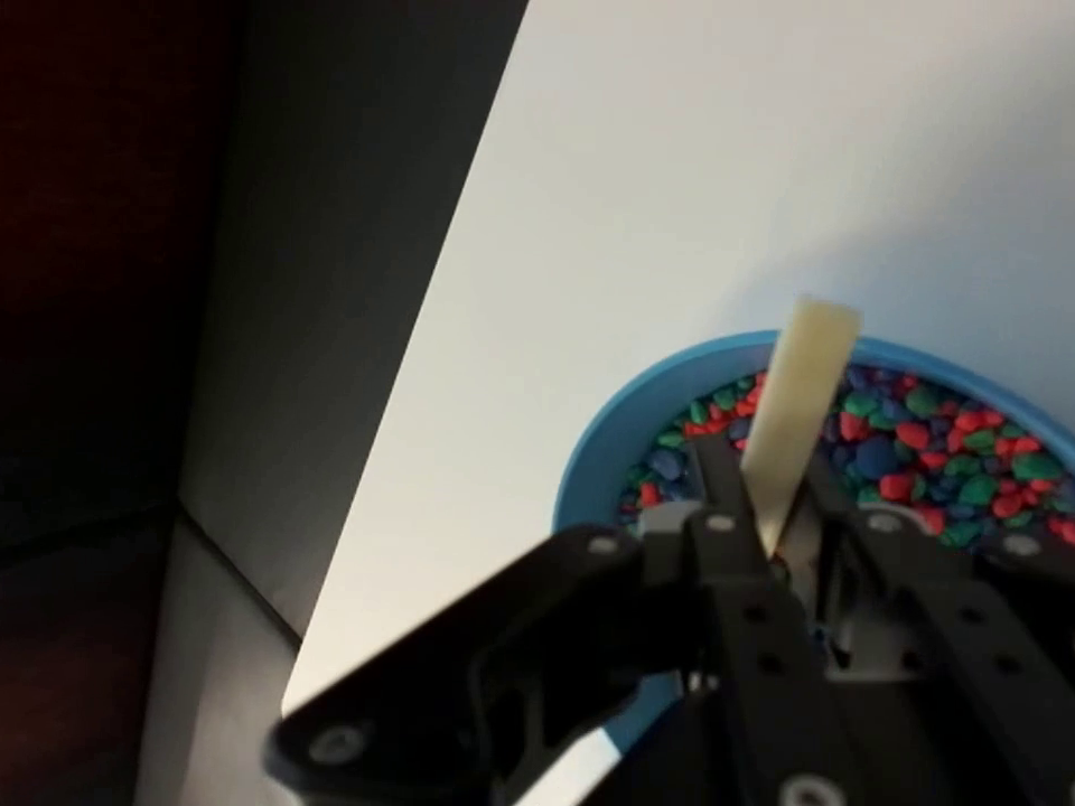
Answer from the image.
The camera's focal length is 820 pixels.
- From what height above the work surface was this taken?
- 9.6 inches
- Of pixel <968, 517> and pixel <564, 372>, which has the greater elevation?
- Pixel <968, 517>
